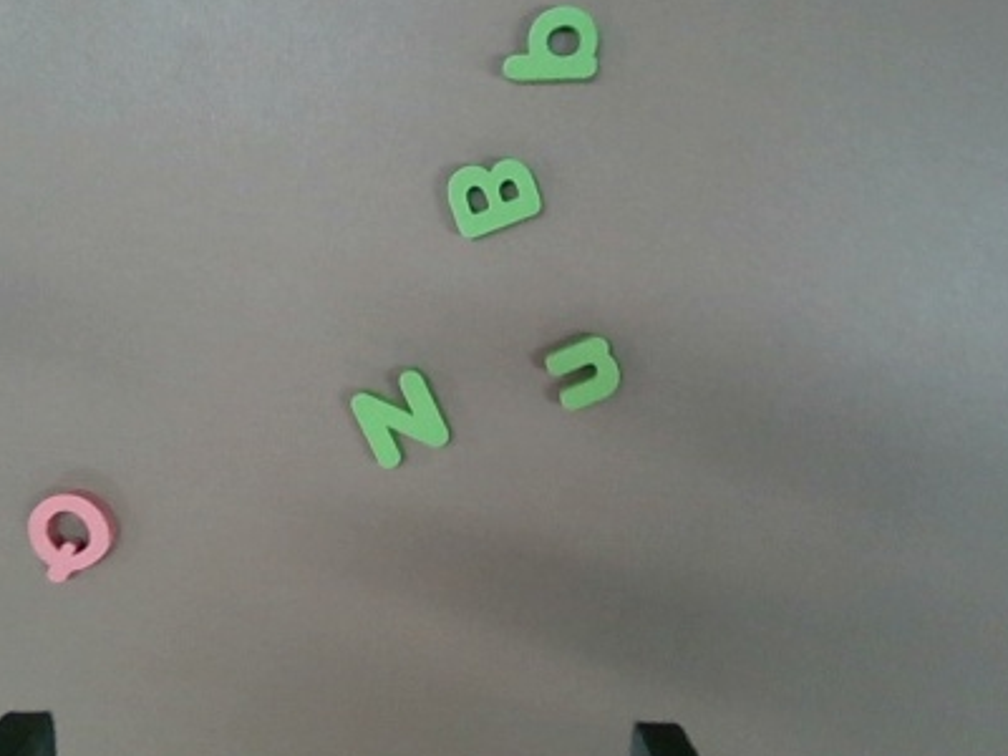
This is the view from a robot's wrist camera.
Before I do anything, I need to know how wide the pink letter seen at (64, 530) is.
0.036 m.
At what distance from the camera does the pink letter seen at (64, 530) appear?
0.397 m.
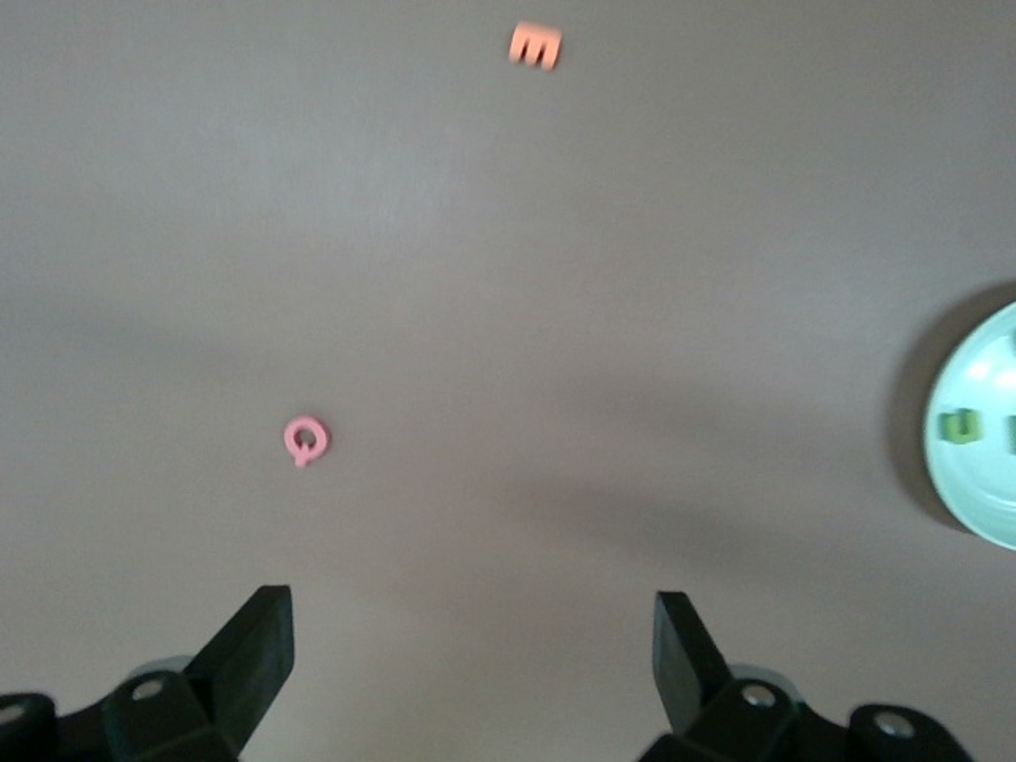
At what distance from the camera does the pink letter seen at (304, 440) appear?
0.475 m.
